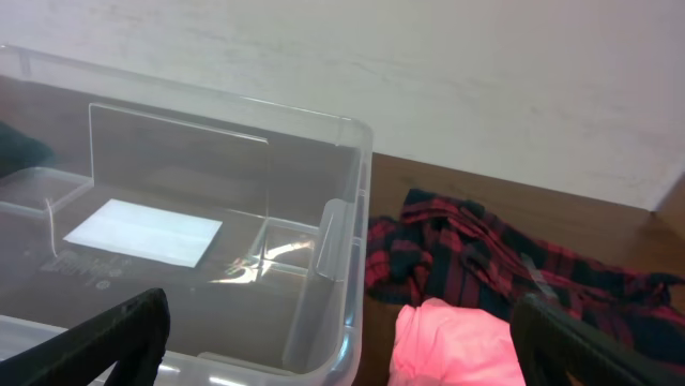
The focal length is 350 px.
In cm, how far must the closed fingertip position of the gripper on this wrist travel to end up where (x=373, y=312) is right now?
23.3

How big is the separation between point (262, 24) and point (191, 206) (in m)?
0.317

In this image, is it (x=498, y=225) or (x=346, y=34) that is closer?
(x=498, y=225)

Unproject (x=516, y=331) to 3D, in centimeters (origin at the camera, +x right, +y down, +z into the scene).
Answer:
(4.8, 3.8, 9.3)

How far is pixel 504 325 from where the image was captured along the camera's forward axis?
0.261 metres

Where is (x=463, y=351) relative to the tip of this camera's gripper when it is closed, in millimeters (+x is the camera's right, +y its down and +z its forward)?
(89, 78, 150)

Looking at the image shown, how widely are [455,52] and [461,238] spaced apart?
1.072 ft

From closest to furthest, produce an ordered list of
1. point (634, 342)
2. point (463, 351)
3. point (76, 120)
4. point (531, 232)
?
point (463, 351) → point (634, 342) → point (76, 120) → point (531, 232)

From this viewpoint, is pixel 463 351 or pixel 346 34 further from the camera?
pixel 346 34

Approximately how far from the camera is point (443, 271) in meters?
0.304

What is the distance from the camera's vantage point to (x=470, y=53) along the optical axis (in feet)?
1.730

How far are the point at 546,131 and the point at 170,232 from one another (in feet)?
1.894

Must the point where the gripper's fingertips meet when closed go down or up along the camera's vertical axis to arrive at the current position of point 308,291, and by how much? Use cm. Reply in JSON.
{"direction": "down", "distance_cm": 5.5}

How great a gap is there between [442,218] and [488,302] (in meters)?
0.099

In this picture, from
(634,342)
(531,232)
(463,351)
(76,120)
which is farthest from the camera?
(531,232)

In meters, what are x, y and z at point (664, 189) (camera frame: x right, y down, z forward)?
(0.570, -0.004, 0.604)

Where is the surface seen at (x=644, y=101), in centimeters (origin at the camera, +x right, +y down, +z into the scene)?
(47.7, -14.1, 53.7)

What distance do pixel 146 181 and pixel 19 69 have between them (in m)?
0.155

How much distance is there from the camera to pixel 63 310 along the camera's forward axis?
0.253 metres

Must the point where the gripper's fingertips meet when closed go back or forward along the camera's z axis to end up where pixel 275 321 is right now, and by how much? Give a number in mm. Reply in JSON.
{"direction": "forward", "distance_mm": 186}

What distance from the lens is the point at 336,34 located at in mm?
532

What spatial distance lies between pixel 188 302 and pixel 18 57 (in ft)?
0.979

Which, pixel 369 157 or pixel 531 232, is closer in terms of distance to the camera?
pixel 369 157

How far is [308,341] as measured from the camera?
0.889 feet

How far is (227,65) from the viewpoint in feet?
1.864

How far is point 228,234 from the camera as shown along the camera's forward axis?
0.356 m

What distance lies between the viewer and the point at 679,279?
0.357 meters
